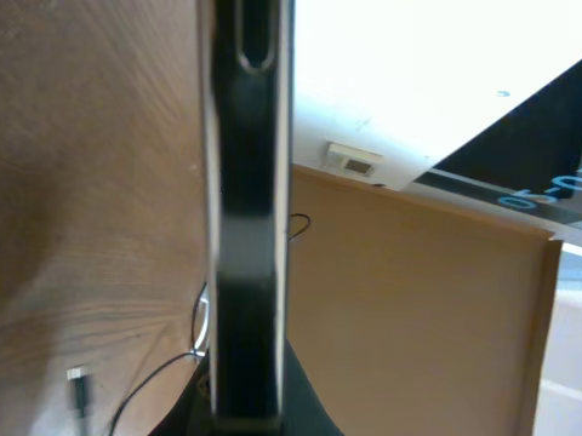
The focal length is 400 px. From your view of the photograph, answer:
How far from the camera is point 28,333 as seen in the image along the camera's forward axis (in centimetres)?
18.8

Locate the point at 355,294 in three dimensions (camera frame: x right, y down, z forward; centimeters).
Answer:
(16.6, 20.0, 103.8)

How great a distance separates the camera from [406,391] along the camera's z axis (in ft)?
3.27

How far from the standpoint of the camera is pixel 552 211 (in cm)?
105.6

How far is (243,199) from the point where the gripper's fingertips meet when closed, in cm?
5.4

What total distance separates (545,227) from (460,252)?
0.25m

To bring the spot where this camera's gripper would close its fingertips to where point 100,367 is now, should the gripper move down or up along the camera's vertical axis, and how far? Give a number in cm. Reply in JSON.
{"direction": "down", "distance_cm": 8.3}

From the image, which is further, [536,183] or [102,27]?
[536,183]

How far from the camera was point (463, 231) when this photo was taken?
3.591ft

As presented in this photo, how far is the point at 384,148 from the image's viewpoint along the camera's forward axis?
0.85 meters

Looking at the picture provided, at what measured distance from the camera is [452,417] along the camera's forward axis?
0.99 metres

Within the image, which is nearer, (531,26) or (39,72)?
(39,72)

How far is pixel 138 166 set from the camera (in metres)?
0.27

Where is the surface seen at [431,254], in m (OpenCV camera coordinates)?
(0.369, 0.098, 1.076)

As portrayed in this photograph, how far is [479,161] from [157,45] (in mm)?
809

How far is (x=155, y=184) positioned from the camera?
305 mm

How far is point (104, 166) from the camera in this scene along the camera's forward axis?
0.720 feet

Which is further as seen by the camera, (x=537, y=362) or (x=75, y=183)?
(x=537, y=362)

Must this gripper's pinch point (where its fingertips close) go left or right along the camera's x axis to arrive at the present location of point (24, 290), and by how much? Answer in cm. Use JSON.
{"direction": "left", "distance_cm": 11.8}

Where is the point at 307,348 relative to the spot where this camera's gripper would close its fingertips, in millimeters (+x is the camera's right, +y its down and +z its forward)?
(48, 295, 906)

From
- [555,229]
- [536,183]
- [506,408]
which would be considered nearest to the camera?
[536,183]

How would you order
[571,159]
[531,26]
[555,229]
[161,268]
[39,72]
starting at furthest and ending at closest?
[555,229]
[571,159]
[531,26]
[161,268]
[39,72]

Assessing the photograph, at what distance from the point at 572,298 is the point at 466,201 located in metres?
1.46

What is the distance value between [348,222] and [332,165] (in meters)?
0.17

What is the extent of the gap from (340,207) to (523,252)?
49.5 centimetres

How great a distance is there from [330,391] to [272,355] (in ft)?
3.32

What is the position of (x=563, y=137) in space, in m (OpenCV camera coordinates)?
(0.465, -0.138, 0.710)
